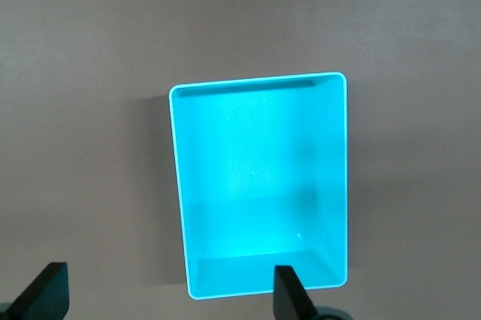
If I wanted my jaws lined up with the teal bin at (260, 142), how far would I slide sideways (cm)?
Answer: Approximately 12.2 cm right.
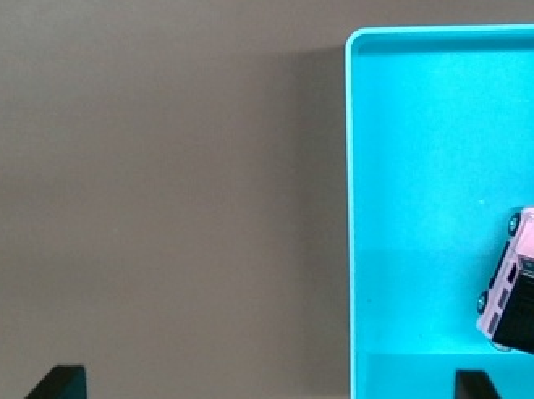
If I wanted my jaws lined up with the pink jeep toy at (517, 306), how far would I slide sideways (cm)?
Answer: Approximately 18.8 cm right.
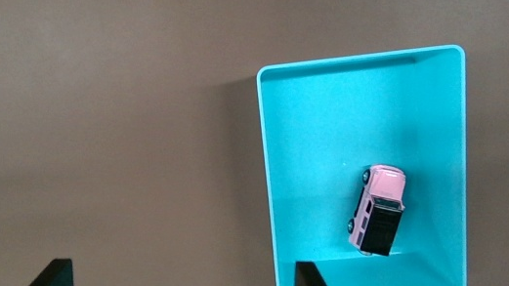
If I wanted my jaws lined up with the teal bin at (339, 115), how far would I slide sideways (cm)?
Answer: Approximately 20.1 cm right.
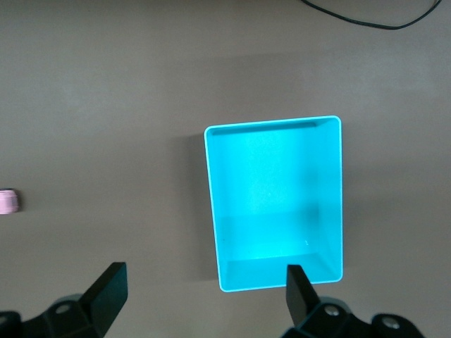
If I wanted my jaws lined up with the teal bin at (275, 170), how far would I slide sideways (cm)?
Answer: Approximately 11.9 cm right.
